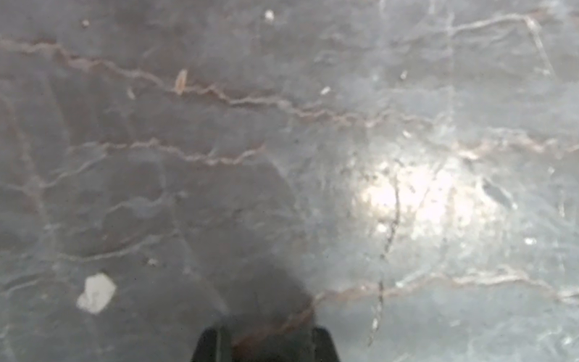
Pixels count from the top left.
<question>Kindly provide the distance between point [263, 146] and point [35, 205]. Measure in cm.</question>
<answer>4.2 cm</answer>
<question>How far back from the lens is point [535, 228]? Measure in cm.</question>
<answer>10.2 cm</answer>
<question>Need the closer of point [432, 117] and point [545, 358] to the camera.</question>
<answer>Point [432, 117]</answer>
<question>What is the distance between the camera and point [35, 205]? Measure in cm.</question>
<answer>8.6 cm</answer>
<question>please estimate depth for point [521, 234]
Measure in cm.</question>
<answer>10.2 cm</answer>
